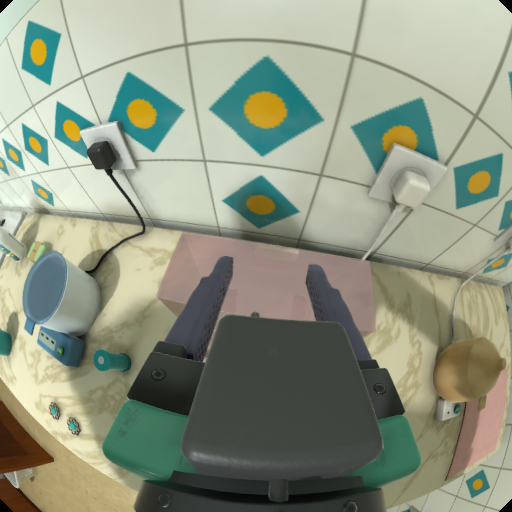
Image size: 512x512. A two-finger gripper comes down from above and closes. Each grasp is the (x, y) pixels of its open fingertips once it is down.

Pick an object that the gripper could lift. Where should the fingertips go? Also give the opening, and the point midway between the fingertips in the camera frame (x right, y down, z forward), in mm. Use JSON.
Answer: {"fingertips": [[112, 345], [113, 378]], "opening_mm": 52, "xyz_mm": [-216, 159, 243]}

